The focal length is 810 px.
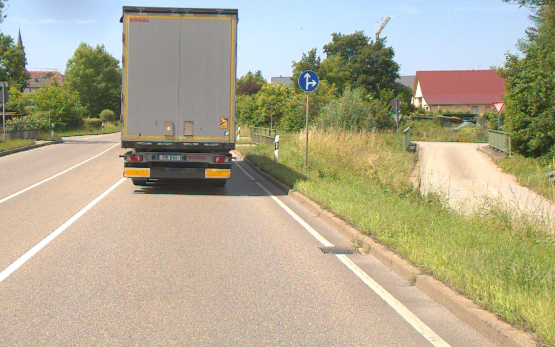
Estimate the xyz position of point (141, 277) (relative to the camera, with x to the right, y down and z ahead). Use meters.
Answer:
(-1.38, 1.00, 8.12)

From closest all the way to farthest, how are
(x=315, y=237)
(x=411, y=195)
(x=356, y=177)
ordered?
(x=315, y=237) < (x=411, y=195) < (x=356, y=177)

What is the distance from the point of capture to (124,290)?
296 inches

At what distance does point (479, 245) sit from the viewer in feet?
29.5

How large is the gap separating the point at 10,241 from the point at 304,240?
12.7 feet

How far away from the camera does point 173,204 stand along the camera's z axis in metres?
15.5

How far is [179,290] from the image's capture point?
7.52 metres

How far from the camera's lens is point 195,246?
33.4ft

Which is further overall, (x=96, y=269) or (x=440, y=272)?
(x=96, y=269)

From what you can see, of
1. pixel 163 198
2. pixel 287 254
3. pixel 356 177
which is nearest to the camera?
pixel 287 254

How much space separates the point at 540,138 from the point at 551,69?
334cm

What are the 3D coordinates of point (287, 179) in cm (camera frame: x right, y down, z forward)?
(25, 15, 2016)

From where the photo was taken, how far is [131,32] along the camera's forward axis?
666 inches

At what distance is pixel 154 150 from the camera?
1965 centimetres

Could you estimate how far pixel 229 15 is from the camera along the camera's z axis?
56.3 feet

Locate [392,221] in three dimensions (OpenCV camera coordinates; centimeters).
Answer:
(151, 60, 1090)

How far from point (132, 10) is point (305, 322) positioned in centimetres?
1179

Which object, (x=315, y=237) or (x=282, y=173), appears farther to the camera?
(x=282, y=173)

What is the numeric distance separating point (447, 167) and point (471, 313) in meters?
27.2

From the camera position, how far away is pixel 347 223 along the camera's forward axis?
12.0 meters

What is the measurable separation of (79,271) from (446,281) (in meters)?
3.65

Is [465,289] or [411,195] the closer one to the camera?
[465,289]

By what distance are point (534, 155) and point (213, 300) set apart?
3309cm
